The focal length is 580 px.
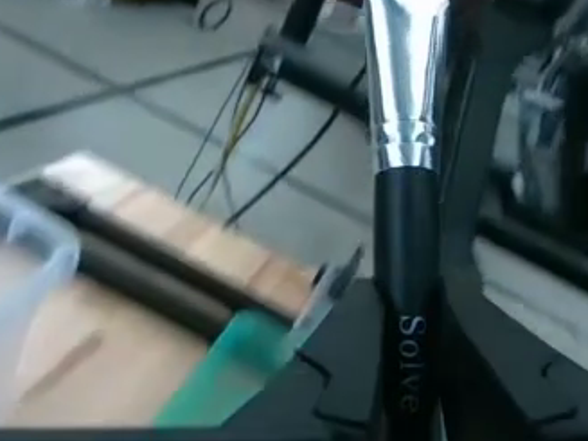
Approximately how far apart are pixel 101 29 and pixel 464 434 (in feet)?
13.100

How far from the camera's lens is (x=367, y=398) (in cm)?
6.3

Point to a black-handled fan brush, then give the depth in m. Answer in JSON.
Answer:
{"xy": [403, 143], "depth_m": 0.095}

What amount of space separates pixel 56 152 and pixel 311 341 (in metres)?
2.488

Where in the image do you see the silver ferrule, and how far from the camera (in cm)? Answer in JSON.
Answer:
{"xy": [407, 71], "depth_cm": 9.6}

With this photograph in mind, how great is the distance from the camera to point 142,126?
2.821 meters

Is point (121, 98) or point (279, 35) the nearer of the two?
point (279, 35)

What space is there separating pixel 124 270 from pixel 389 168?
0.488m

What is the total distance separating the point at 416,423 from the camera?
0.090 m

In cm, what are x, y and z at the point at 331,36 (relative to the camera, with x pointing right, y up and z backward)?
(7.4, 35.0, -109.7)

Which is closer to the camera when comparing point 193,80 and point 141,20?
point 193,80

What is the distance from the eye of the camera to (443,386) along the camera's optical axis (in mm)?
88

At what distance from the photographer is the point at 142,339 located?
0.508 meters

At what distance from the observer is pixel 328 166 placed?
123.94 inches

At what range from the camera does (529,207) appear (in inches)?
35.28

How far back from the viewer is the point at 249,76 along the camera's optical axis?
3.468 ft

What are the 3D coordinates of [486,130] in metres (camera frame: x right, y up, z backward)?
(0.155, 0.072, -0.454)

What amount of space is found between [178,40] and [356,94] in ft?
11.362

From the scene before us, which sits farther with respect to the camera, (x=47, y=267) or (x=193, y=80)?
(x=193, y=80)
